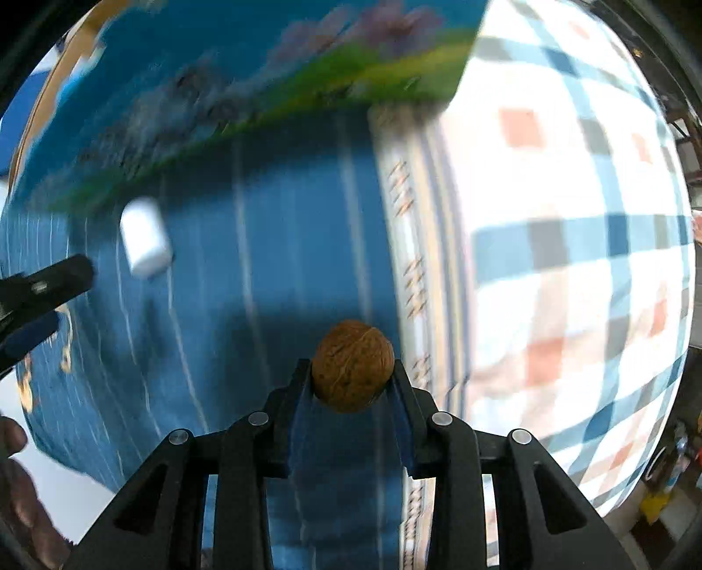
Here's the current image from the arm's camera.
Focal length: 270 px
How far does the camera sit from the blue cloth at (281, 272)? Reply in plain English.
Looks like 147 mm.

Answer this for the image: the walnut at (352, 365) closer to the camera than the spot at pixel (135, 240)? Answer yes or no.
Yes.

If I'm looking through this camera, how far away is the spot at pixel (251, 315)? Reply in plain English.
Estimated at 153 mm.

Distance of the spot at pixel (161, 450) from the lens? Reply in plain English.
That's 51 mm.

